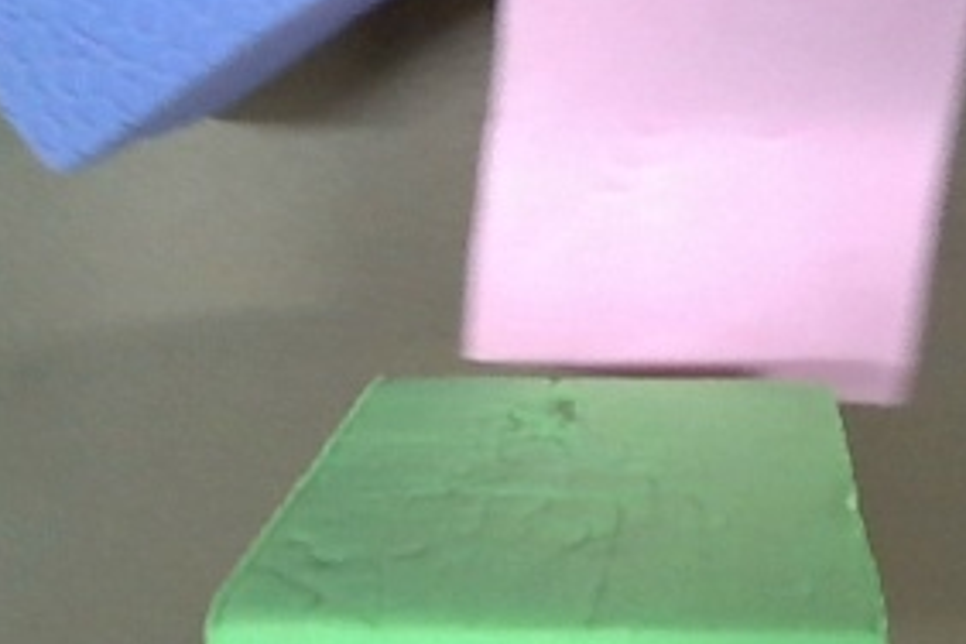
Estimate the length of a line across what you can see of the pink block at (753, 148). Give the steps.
Physical span: about 5.9 cm
Edge pixels: (490, 115), (942, 173)
Span in the image = sqrt((942 - 490)^2 + (173 - 115)^2) = 456 px
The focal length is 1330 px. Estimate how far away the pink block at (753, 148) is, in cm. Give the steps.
Depth = focal length * physical span / span in the image = 1330 * 5.9 / 456 = 17.2 cm
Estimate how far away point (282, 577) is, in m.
0.120
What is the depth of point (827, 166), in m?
0.173
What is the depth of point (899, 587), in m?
0.257
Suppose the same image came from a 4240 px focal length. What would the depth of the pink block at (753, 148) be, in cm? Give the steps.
Depth = focal length * physical span / span in the image = 4240 * 5.9 / 456 = 54.9 cm
